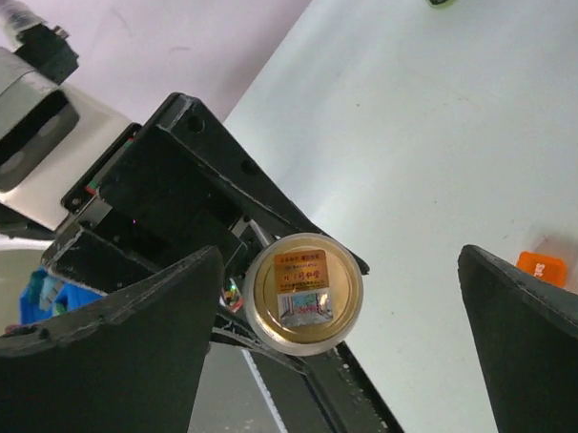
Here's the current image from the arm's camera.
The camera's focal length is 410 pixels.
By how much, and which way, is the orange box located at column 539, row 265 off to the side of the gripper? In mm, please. right: 180
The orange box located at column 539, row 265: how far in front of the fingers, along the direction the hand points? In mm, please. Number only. 112
